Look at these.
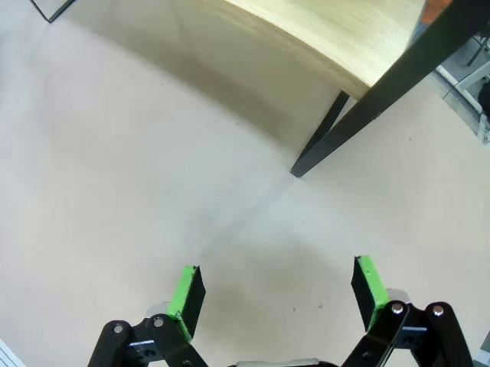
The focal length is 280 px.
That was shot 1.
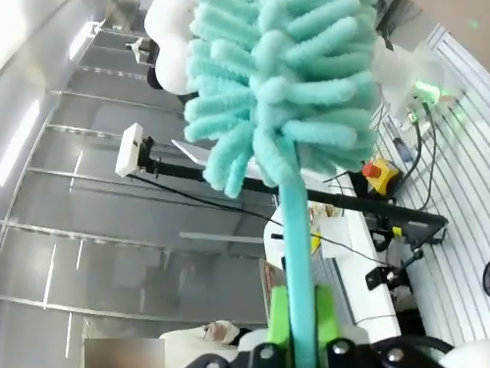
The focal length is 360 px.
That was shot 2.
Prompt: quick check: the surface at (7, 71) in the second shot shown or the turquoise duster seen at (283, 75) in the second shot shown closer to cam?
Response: turquoise duster seen at (283, 75) in the second shot shown

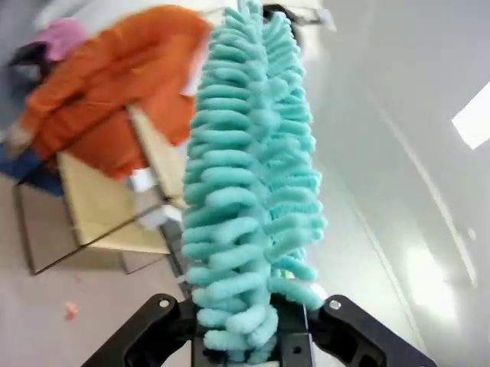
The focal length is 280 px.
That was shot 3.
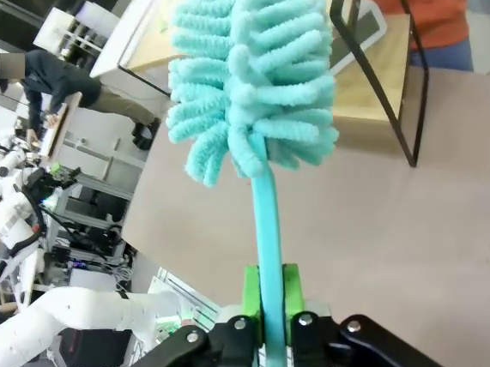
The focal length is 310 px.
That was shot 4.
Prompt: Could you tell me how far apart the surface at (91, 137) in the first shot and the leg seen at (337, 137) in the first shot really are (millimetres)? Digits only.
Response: 221

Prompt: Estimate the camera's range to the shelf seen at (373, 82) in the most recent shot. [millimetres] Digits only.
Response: 291

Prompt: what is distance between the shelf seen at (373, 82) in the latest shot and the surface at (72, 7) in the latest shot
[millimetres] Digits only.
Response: 6405

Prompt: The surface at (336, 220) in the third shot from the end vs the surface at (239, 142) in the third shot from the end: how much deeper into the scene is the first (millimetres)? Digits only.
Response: 857

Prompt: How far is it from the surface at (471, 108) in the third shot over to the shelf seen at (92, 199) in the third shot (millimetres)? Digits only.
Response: 2078

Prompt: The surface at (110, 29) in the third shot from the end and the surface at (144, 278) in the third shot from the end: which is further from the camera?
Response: surface at (110, 29) in the third shot from the end

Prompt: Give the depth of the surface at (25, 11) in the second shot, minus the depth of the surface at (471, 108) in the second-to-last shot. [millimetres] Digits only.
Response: 852

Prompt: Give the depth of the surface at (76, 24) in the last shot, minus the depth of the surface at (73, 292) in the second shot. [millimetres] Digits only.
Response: 1893

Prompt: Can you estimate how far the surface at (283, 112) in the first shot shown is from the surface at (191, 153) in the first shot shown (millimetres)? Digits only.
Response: 93

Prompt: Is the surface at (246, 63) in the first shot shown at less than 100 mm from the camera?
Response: no

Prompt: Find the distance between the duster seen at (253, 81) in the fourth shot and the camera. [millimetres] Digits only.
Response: 111

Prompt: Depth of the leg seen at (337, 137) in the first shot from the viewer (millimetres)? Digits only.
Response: 152

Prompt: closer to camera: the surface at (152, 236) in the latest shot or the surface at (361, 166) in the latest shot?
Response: surface at (361, 166) in the latest shot

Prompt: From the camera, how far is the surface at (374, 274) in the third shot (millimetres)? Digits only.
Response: 3218

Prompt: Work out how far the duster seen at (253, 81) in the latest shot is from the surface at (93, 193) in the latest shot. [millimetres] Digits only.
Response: 2851

